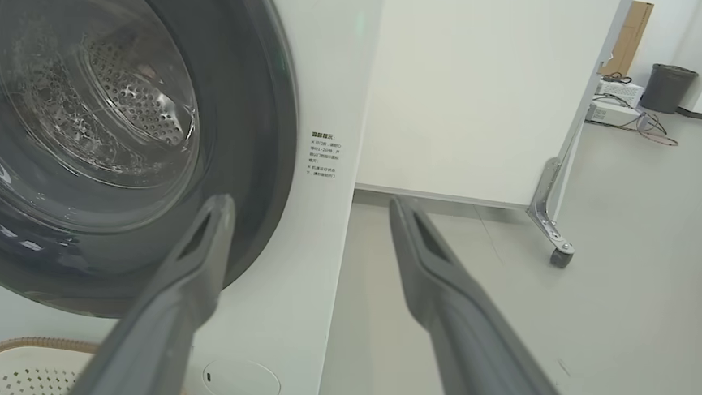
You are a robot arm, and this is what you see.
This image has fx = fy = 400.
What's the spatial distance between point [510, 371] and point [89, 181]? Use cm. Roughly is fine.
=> 50 cm
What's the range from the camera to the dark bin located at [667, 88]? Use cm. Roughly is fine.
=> 281 cm
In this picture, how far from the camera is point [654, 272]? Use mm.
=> 1160 mm
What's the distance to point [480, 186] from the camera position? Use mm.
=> 1177 mm
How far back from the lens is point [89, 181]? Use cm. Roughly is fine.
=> 44 cm
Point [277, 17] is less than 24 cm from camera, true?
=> no
